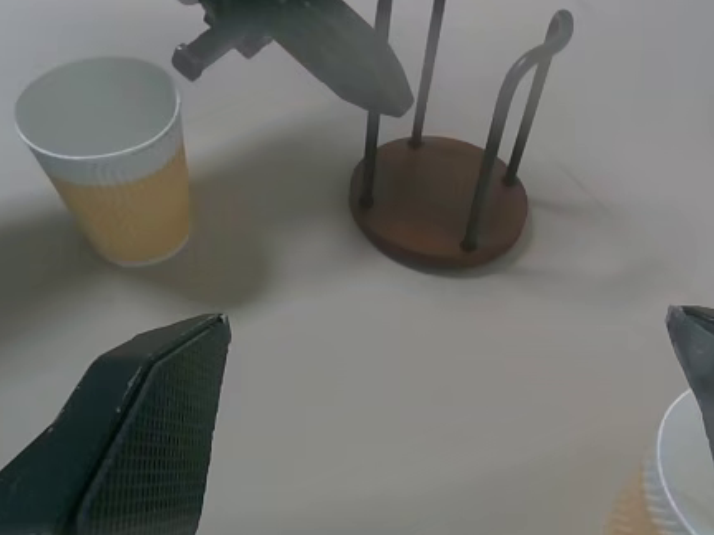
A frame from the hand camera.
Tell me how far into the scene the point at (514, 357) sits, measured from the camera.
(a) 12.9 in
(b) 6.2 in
(a) 12.9 in
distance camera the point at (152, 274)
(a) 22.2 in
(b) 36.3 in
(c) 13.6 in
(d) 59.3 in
(c) 13.6 in
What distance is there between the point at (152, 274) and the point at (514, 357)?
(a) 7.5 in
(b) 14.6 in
(a) 7.5 in
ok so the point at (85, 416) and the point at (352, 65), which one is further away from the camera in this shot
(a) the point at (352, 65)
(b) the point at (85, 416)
(a) the point at (352, 65)
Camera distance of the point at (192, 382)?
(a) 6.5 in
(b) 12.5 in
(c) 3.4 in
(c) 3.4 in
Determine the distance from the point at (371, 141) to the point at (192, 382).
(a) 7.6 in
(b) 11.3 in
(b) 11.3 in
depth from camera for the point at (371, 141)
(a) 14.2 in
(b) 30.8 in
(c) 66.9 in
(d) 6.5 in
(a) 14.2 in
